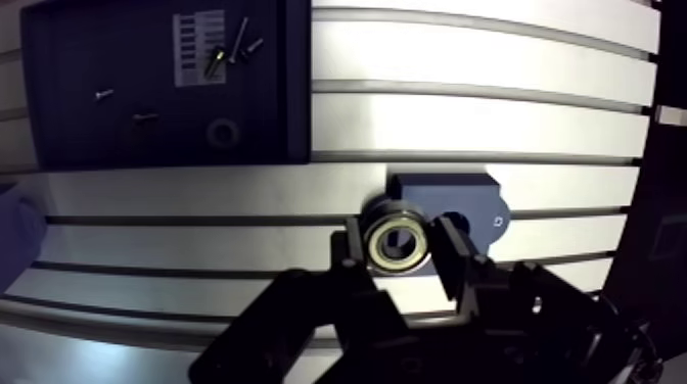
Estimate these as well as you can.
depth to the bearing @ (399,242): 18.9 centimeters
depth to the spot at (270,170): 27.9 centimeters
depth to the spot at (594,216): 30.7 centimeters
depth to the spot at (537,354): 8.1 centimeters
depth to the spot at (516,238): 31.0 centimeters
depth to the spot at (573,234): 31.2 centimeters
